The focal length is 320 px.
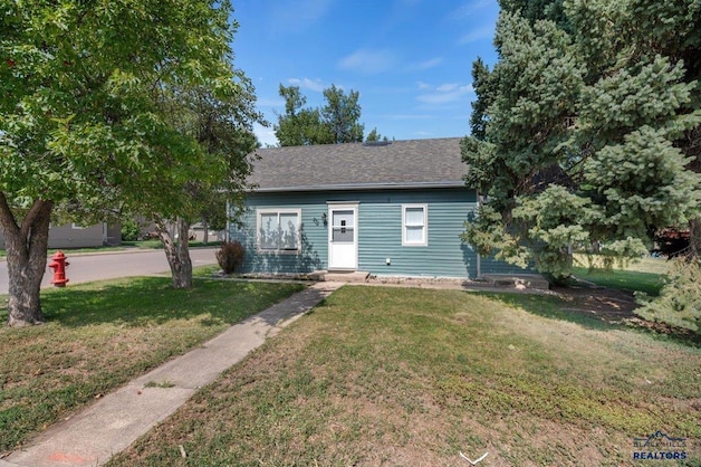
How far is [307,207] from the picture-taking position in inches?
451

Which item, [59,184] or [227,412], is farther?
[59,184]

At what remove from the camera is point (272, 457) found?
2.33m

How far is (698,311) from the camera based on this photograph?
449 centimetres

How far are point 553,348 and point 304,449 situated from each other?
3928mm

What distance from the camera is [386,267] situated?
1091 centimetres

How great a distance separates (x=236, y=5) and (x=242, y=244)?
7.54 m

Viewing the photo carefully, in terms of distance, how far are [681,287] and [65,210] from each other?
11255mm

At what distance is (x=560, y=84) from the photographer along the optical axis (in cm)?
558

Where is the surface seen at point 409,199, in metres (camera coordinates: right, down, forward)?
(1.98, -1.15, 10.66)

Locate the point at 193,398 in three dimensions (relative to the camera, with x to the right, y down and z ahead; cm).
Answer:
(-156, 164, 316)

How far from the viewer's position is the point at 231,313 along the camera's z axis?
6.33m

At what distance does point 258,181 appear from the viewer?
1229 cm

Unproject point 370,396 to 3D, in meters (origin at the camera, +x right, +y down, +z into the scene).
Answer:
(0.20, 1.66, 3.22)

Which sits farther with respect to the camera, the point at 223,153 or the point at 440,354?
the point at 223,153

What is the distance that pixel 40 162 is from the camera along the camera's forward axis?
4.26m

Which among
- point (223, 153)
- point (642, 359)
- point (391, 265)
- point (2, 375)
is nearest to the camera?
point (2, 375)

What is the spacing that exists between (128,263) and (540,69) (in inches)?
730

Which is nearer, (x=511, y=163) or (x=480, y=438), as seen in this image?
(x=480, y=438)

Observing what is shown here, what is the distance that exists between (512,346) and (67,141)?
20.9 ft

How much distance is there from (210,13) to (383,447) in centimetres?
671

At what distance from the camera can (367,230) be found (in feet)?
36.1

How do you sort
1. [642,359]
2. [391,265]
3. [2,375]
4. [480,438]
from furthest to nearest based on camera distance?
[391,265] → [642,359] → [2,375] → [480,438]
